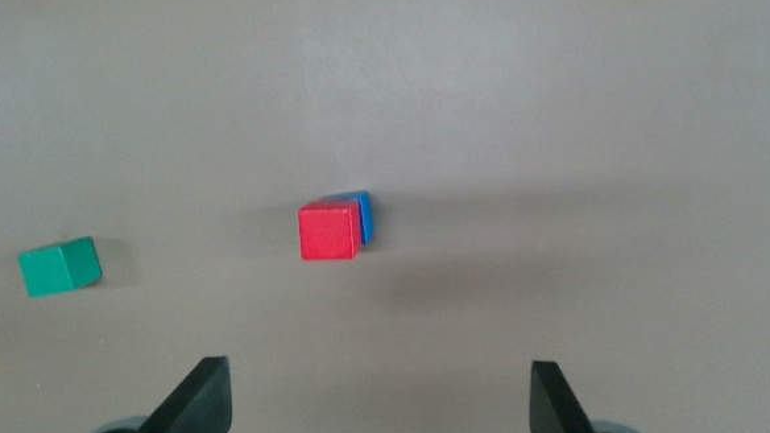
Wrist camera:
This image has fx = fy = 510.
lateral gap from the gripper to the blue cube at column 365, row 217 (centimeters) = left 4.0
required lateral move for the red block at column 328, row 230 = left
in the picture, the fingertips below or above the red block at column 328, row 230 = below
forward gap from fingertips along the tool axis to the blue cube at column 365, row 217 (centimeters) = 36.5
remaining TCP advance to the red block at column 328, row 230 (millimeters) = 303
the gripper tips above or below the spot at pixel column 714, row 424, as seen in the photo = above
